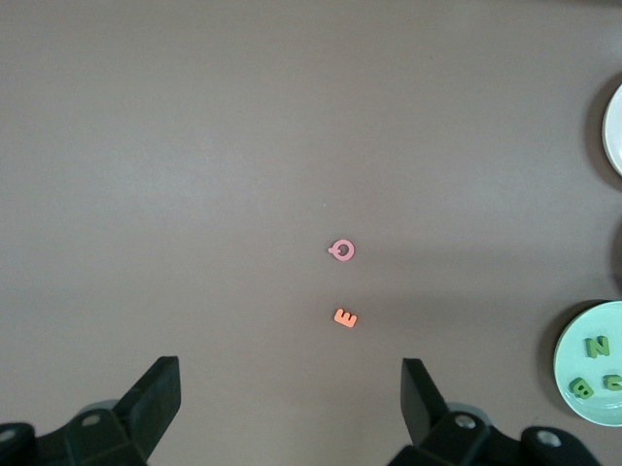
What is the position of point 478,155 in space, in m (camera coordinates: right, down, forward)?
(0.255, -0.126, 0.581)

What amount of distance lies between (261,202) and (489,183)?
1.162ft

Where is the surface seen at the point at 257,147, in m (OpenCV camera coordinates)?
(-0.087, -0.138, 0.576)

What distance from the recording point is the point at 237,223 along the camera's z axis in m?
0.583

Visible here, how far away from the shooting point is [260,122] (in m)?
0.573

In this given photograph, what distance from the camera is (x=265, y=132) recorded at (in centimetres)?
57.5

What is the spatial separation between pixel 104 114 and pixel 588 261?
2.591 feet

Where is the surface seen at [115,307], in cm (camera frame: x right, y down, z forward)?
(-31.3, 11.1, 58.9)

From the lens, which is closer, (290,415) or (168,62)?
(168,62)

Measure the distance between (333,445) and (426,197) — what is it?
42.5 cm

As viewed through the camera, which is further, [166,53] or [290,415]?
[290,415]

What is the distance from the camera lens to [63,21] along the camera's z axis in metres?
0.561

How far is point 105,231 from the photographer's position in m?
0.582

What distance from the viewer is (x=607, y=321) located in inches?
23.42

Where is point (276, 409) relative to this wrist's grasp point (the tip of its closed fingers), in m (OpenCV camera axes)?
(-0.050, 0.215, 0.439)

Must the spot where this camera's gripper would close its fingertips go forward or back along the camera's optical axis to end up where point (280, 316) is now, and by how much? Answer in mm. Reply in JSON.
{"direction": "forward", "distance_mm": 429}

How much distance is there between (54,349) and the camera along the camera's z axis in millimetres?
593

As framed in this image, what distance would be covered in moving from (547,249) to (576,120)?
20.4cm

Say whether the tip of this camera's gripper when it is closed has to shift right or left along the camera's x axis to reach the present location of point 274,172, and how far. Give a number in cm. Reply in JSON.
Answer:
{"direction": "left", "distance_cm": 5.0}

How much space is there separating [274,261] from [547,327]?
449 mm

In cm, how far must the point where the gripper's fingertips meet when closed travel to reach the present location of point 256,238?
43.2

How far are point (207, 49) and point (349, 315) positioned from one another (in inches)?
18.13

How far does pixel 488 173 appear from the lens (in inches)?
22.93

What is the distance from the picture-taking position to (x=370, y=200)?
58.3cm
